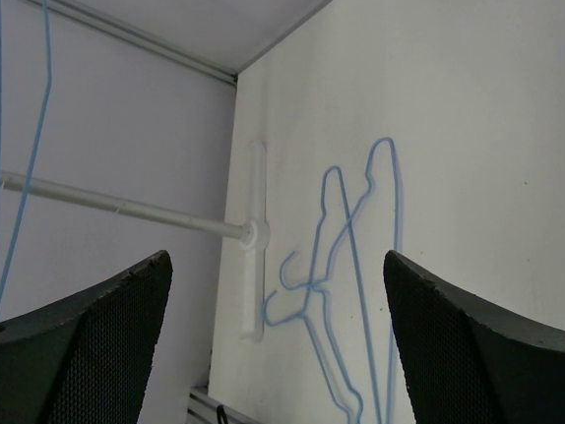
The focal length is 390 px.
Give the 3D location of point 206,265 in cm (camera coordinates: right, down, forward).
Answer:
(-17.0, 11.8, 86.6)

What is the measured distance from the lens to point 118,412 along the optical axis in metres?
0.10

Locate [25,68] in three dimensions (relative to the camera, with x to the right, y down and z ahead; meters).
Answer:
(-0.479, -0.267, 0.708)

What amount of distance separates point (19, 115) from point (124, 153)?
0.19 m

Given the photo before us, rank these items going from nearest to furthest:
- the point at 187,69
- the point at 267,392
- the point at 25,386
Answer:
1. the point at 25,386
2. the point at 267,392
3. the point at 187,69

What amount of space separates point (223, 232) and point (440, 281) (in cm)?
56.0

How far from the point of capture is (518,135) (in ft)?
1.22

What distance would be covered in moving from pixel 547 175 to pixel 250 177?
0.51 m

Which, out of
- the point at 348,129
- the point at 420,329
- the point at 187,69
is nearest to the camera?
the point at 420,329

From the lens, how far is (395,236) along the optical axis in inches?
18.48

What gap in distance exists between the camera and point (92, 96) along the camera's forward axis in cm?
77.1

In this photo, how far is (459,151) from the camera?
0.42 meters

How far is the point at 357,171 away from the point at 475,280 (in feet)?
0.72

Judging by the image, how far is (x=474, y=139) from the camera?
16.09 inches

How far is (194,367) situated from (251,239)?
13.54 inches

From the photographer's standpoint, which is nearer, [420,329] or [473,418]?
[473,418]

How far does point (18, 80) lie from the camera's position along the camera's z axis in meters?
0.70

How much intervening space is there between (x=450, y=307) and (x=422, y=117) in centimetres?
42.1

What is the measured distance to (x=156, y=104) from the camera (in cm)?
84.8

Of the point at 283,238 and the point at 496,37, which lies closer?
the point at 496,37

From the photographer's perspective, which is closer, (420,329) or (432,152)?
(420,329)

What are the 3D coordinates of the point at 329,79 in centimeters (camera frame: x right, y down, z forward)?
(7.7, -22.0, 63.2)

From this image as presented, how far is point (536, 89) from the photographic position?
366 millimetres
